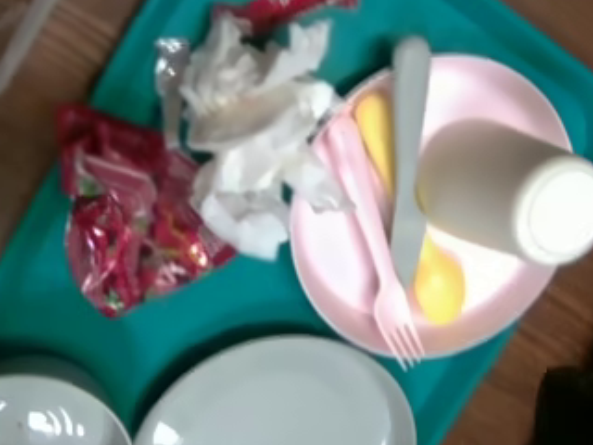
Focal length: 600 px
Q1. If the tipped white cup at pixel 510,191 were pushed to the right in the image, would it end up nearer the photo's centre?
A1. no

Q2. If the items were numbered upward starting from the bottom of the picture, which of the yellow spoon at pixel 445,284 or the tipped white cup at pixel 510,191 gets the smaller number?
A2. the yellow spoon

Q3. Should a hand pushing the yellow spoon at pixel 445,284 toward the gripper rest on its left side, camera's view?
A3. no

